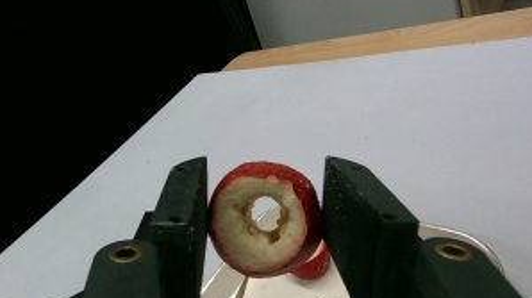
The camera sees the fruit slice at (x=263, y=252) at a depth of 0.084 meters.
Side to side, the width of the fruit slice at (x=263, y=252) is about 0.024 meters.
